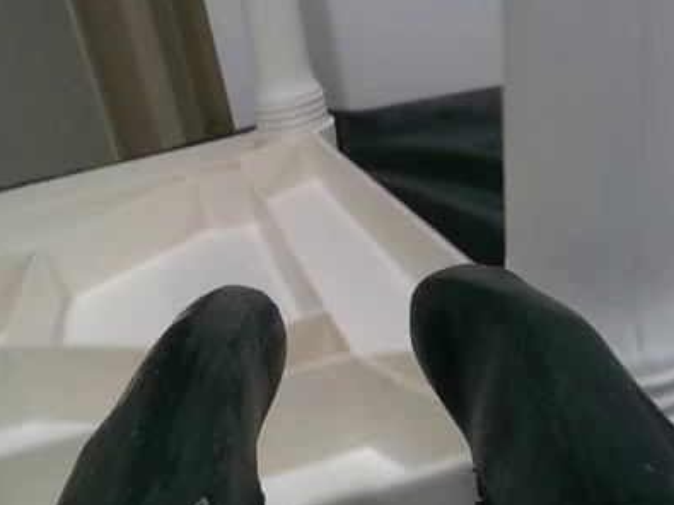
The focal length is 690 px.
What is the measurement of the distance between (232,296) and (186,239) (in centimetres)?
31.1

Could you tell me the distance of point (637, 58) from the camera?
4.89 inches

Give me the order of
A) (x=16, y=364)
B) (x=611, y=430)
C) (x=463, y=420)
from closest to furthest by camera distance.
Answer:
(x=611, y=430) → (x=463, y=420) → (x=16, y=364)

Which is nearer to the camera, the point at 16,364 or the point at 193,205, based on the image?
the point at 16,364

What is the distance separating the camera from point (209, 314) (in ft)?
0.282

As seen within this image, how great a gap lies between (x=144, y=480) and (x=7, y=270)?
296 millimetres

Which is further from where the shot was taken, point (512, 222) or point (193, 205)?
point (193, 205)

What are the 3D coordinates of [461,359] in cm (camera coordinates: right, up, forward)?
(1.5, -1.3, 8.6)

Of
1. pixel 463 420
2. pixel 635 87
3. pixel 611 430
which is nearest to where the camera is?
pixel 611 430

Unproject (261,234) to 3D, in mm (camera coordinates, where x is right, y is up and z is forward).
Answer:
(-43, 10, 387)

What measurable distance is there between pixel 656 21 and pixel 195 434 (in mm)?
107

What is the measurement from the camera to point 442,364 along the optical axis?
9.1cm

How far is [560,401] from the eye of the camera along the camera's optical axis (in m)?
0.067

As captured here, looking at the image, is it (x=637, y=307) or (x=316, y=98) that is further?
(x=316, y=98)

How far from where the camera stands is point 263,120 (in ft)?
1.473

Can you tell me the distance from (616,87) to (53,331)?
10.55 inches

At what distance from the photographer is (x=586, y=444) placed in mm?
63

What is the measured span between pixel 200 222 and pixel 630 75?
0.990 ft

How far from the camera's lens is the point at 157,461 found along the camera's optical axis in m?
0.061

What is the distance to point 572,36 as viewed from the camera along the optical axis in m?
0.125

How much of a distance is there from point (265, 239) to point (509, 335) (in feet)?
1.010

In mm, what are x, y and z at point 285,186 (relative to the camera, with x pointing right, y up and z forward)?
(-33, 41, 428)

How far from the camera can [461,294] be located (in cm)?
9.2
